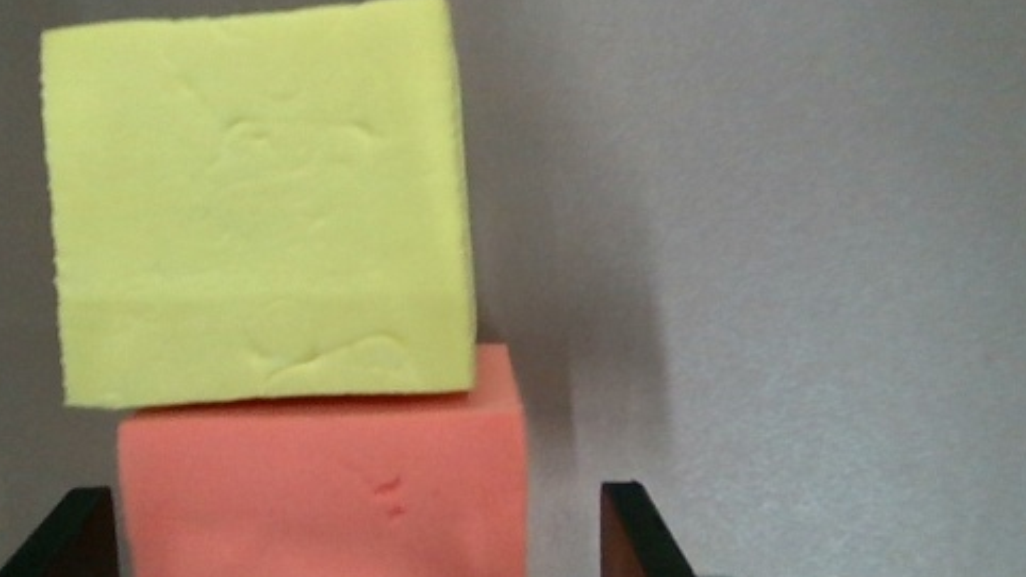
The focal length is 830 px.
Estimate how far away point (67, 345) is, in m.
0.13
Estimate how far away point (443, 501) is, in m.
0.12
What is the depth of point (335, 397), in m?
0.13
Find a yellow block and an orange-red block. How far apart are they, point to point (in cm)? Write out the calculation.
Yellow block: at (258, 205), depth ≈ 12.4 cm
Orange-red block: at (335, 552), depth ≈ 12.5 cm
Gap across the image ≈ 5.4 cm
Depth gap = 12.5 − 12.4 = 0.1 cm
Distance = √(gap across the image² + depth gap²) = √(5.4² + 0.1²) = 5.4 cm
